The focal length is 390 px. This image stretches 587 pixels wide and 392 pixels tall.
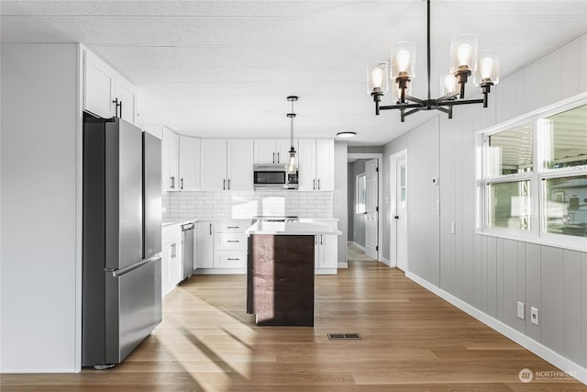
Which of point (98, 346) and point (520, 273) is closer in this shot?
point (98, 346)

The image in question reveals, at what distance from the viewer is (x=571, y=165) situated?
2.86 metres

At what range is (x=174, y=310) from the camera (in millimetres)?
4301

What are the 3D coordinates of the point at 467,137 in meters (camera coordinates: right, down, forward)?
(1.88, -0.64, 4.23)

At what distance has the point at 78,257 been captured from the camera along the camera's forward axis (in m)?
2.75

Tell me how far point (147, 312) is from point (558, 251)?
129 inches

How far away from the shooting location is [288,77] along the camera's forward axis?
346 cm

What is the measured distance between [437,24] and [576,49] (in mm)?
1050

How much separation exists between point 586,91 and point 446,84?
115cm

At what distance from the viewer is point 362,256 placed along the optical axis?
8.42 m

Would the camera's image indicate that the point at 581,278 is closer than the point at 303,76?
Yes

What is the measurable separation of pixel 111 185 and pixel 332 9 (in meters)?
1.90

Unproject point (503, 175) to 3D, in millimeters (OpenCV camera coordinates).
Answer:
(2016, -194, 3752)

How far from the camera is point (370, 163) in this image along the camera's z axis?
325 inches

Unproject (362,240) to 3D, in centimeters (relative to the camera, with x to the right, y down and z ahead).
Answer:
(173, 110, 974)

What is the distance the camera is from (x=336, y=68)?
3.24 meters

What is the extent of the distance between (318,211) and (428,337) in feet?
12.0

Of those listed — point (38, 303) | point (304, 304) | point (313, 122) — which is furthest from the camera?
point (313, 122)

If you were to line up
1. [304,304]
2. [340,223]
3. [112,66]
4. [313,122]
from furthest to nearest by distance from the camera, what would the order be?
[340,223], [313,122], [304,304], [112,66]

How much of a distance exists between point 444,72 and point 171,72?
7.39 ft

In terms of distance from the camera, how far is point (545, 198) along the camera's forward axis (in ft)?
10.3

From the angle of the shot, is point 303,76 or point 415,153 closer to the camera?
point 303,76

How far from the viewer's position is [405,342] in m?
3.35
